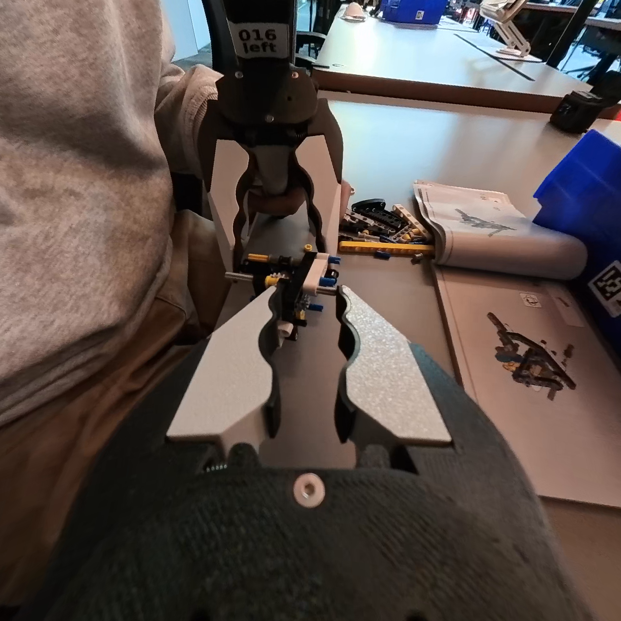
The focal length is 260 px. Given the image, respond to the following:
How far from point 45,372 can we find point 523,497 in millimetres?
260

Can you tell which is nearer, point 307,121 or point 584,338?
point 307,121

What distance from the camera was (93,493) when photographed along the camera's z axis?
5.3 cm

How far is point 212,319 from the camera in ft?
0.983

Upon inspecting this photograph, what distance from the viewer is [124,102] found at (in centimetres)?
21.8

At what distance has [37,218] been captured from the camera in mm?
171

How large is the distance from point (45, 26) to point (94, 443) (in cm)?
27.0

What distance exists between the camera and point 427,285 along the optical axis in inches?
9.98

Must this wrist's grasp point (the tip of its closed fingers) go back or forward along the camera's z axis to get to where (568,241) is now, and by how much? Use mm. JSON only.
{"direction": "forward", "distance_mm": 92}

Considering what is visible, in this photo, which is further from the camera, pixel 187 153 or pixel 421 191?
pixel 421 191

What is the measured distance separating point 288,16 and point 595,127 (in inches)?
31.59

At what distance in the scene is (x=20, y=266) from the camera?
0.526 ft

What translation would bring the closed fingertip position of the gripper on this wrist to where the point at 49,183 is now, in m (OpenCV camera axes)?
(-0.181, -0.073, 0.027)

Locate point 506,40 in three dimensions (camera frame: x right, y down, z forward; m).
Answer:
(0.719, -0.989, 0.955)

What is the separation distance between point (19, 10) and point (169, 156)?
0.550 ft

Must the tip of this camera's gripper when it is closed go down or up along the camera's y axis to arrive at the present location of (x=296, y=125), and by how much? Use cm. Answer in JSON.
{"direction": "up", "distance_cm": 12.0}

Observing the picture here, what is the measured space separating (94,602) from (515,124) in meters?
0.840

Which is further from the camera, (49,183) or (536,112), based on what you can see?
(536,112)

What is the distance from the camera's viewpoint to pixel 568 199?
0.268 metres

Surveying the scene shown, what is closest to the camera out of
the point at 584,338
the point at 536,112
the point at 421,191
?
the point at 584,338

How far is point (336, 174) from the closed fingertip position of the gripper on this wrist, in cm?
9.3

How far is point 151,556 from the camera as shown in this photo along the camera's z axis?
0.137ft

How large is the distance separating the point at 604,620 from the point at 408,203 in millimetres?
362

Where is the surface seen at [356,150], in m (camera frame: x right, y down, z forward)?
(0.077, -0.268, 0.436)

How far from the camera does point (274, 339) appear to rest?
107 millimetres

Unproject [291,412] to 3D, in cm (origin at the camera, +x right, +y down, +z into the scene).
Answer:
(-1.3, 6.8, 17.5)

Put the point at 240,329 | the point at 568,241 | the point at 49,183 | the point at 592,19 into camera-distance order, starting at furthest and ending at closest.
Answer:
1. the point at 592,19
2. the point at 568,241
3. the point at 49,183
4. the point at 240,329
